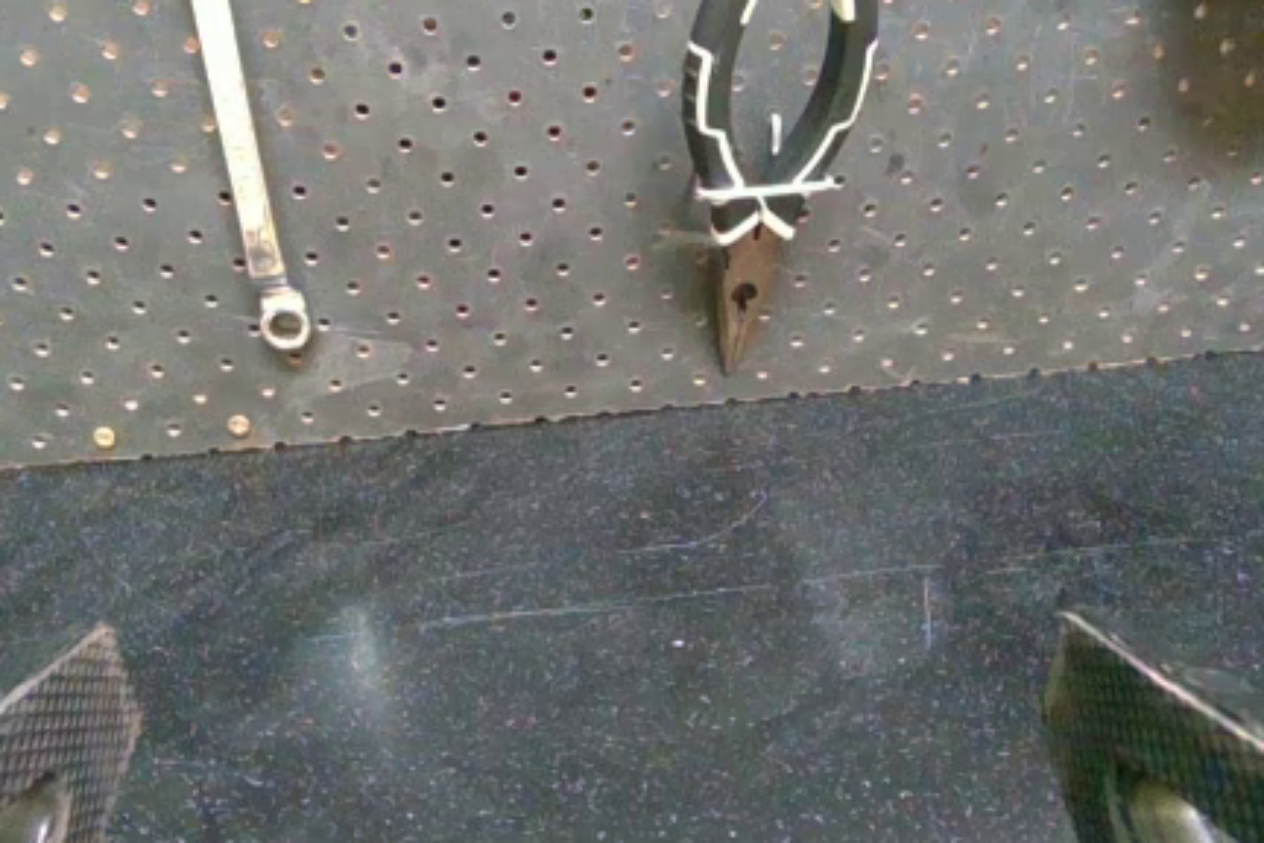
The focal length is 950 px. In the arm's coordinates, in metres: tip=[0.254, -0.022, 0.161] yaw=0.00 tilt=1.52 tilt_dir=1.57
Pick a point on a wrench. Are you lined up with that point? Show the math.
Wrench: at (220, 62)
Going straight down, the gripper lands: below the image
Gap right in the image ≈ -0.125 m
Gap up in the image ≈ 0.233 m
Image right, in the arm's axes = (cos(yaw), sin(yaw)) = (cos(0.00), sin(0.00)) = (1.000, 0.000)
Image up, in the arm's axes = (-sin(yaw), cos(yaw)) = (0.000, 1.000)
Move = gap right × image right + gap up × image up = -0.125 × (1.000, 0.000) + 0.233 × (0.000, 1.000) = (-0.125, 0.233) m
New position = tip + move = (0.254, -0.022) + (-0.125, 0.233) = (0.129, 0.211) m
Distance to move = √((-0.125)² + 0.233²) = 0.264 m
Lined up (within 0.02 m)? 0.264 ≥ 0.02, so no
